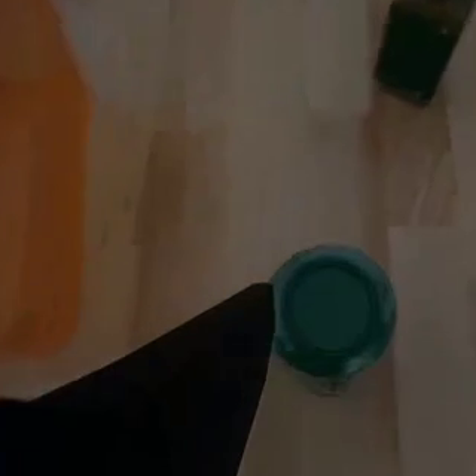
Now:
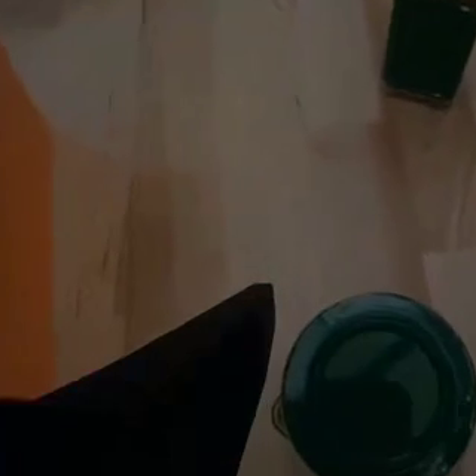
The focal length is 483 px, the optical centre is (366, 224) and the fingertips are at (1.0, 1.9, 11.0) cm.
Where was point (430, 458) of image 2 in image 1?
[358, 355]
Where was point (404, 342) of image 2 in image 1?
[349, 281]
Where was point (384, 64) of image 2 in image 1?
[377, 64]
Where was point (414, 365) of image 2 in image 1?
[354, 296]
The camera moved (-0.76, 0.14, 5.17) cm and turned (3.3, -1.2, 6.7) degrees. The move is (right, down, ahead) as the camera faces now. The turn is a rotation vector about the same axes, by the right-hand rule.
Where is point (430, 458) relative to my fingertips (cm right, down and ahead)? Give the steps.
In image 1: (358, 355)
Lens distortion: small
With the camera's turn undone = (358, 355) rotated by (-3.3, 1.2, -6.7) degrees = (385, 385)
Disparity in y = 385 - 458 = -73 px
Pixels from centre = 385 - 224 = 161 px
Depth = (focal length · move down - pixels from centre · move ahead) / disparity = (483 · 0.14 - 161 · 5.17) / (-73) = (67.62 - 832.37) / (-73) = -764.75 / (-73) = 10.5 cm
Right of the camera = (x - centre x) · depth / focal length = (430 - 366) · 10.5 / 483 = 1.4 cm
Down from the camera = (y - centre y) · depth / focal length = (458 - 224) · 10.5 / 483 = 5.1 cm
Offset = (right, down, depth) - fingertips = (1.4, 5.1, 10.5) - (1.0, 1.9, 11.0) = (0.4, 3.2, -0.5) cm
Between the fingers? no
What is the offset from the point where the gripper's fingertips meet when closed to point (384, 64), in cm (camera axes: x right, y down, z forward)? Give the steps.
In image 1: (377, 64)
Lens distortion: small
With the camera's turn undone = (377, 64) rotated by (-3.3, 1.2, -6.7) degrees = (370, 93)
Disparity in y = 93 - 64 = 29 px
Pixels from centre = 93 - 224 = -131 px
Depth = (focal length · move down - pixels from centre · move ahead) / disparity = (483 · 0.14 - (-131) · 5.17) / 29 = (67.62 - (-677.27)) / 29 = 744.89 / 29 = 25.7 cm
Right of the camera = (x - centre x) · depth / focal length = (384 - 366) · 25.7 / 483 = 1.0 cm
Down from the camera = (y - centre y) · depth / focal length = (64 - 224) · 25.7 / 483 = -8.5 cm
Offset = (right, down, depth) - fingertips = (1.0, -8.5, 25.7) - (1.0, 1.9, 11.0) = (0.0, -10.4, 14.7) cm
Between the fingers? no
